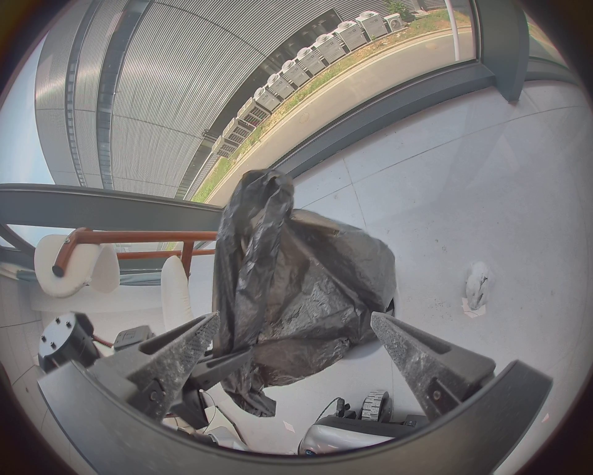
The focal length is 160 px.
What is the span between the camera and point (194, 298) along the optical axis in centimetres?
148.1

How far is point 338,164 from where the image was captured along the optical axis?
0.527 m

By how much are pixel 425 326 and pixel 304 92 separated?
0.797 m

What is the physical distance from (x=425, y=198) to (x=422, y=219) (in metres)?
0.058

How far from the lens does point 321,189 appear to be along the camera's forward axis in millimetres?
569

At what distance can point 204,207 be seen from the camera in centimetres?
86.4

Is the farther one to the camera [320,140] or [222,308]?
[320,140]

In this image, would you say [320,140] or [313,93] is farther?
[320,140]

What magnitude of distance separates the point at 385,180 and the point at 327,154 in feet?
0.760

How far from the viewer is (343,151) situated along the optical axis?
51.4 centimetres

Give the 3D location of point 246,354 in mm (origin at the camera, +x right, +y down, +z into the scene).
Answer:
(-52, 124, 145)

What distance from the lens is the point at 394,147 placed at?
1.318 feet

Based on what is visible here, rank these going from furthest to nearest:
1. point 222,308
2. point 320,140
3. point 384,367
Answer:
point 320,140 → point 384,367 → point 222,308

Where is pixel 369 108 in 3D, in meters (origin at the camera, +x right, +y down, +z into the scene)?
(0.238, -0.414, 0.399)

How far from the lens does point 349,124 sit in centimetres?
44.9

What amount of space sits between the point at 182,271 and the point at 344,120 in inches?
26.40

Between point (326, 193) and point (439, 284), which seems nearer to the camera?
point (439, 284)

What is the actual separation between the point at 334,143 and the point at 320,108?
5.21 inches

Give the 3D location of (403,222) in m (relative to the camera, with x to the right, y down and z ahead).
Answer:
(0.300, -0.043, 0.392)

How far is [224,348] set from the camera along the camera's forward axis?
0.469 ft

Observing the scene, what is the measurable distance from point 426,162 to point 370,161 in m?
0.170

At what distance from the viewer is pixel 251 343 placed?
15.5 centimetres

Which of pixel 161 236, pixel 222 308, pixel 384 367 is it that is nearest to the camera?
pixel 222 308
